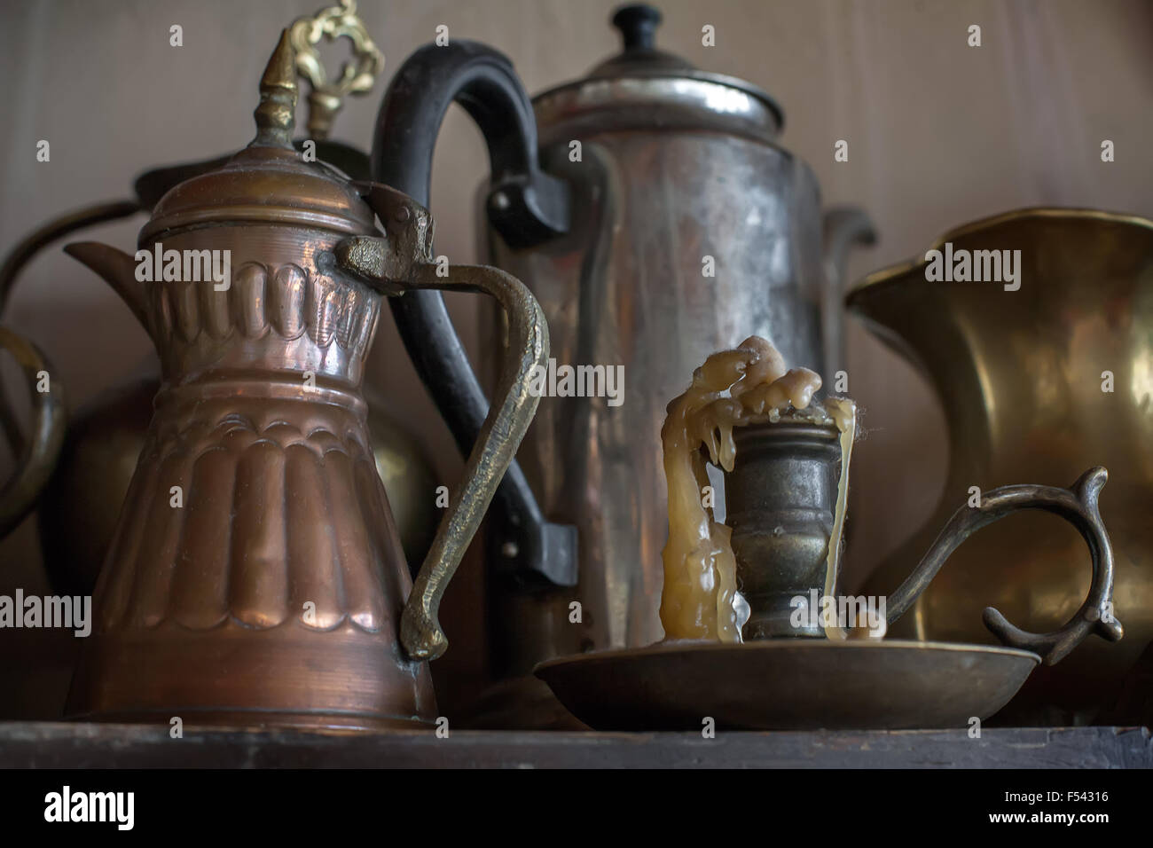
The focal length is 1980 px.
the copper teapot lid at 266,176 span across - 5.4 cm.
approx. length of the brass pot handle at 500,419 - 12.2 cm.
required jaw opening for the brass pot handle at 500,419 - 6.0 cm.
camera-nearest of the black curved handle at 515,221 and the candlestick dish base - The candlestick dish base.
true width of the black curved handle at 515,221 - 6.1 cm.
